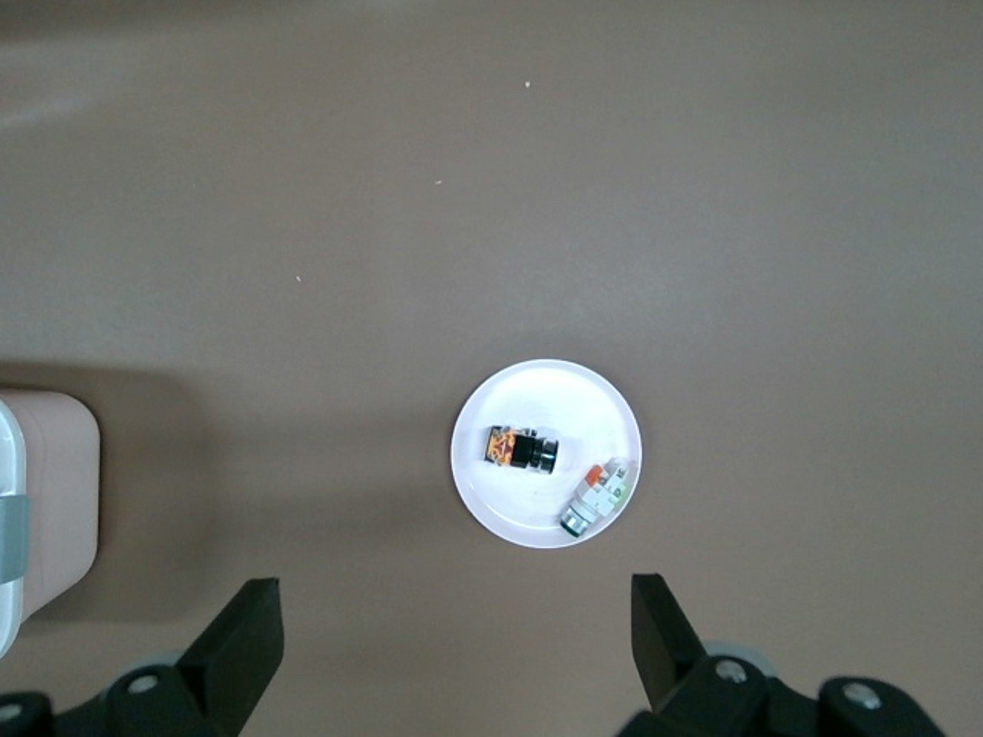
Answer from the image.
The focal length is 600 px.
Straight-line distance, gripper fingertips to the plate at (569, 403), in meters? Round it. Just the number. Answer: 0.43
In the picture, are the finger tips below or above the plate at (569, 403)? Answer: below
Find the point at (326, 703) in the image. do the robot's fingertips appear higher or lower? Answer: higher
